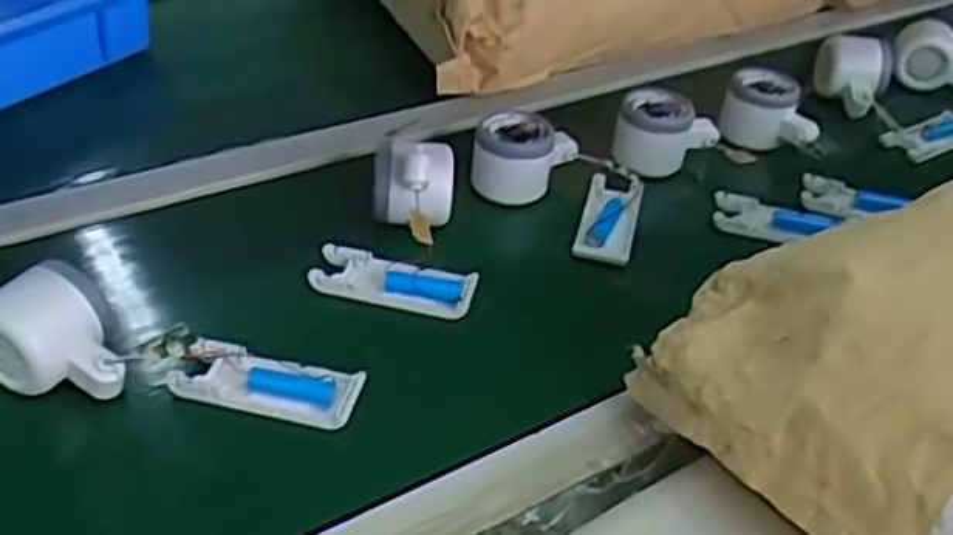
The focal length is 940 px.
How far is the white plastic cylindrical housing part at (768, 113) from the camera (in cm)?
80.8
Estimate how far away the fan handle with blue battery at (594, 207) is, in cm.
69.6
